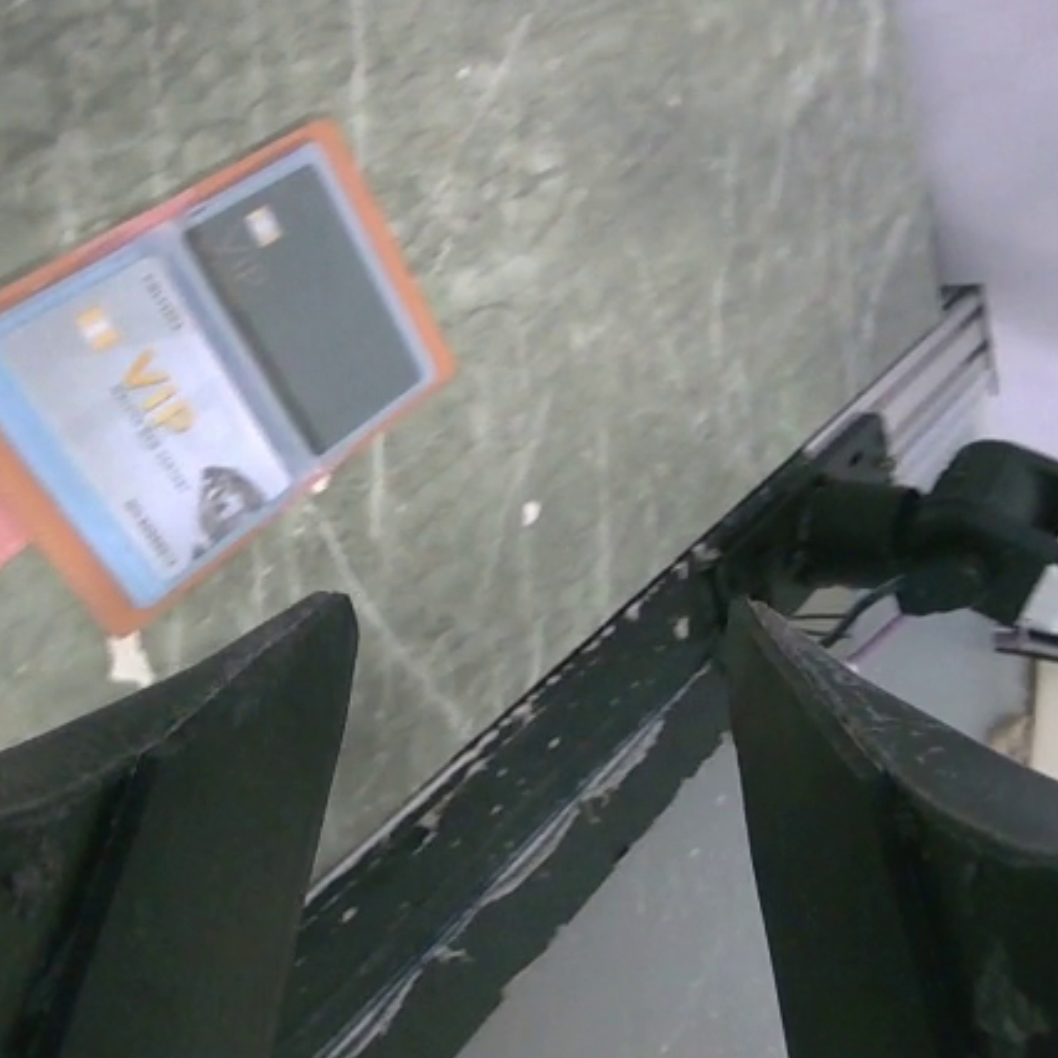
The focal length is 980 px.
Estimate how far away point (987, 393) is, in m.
0.783
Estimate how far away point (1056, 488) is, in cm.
48.7
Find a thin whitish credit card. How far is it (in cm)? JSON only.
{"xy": [117, 366], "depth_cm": 28.7}
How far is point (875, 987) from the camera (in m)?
0.076
